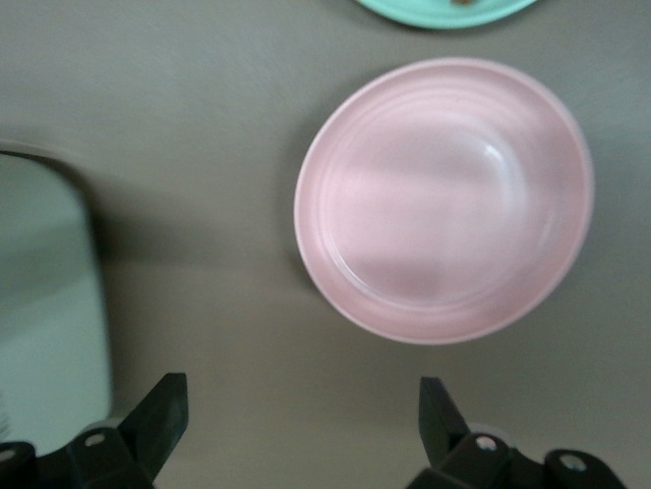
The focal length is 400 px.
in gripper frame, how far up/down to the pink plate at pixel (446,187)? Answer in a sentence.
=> The up/down offset of the pink plate at pixel (446,187) from the tool axis, in the gripper's own frame, is 9.5cm up.
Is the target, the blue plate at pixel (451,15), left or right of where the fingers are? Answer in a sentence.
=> With respect to the fingers, the blue plate at pixel (451,15) is located on the right.
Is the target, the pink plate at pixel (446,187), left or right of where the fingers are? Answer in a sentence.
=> With respect to the fingers, the pink plate at pixel (446,187) is located on the right.
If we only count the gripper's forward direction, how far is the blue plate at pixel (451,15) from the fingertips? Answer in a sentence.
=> The approach depth from the fingertips to the blue plate at pixel (451,15) is about 9.0cm.
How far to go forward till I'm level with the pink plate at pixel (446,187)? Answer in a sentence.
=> The fingertips would draw level with the pink plate at pixel (446,187) after a forward move of 12.8cm.
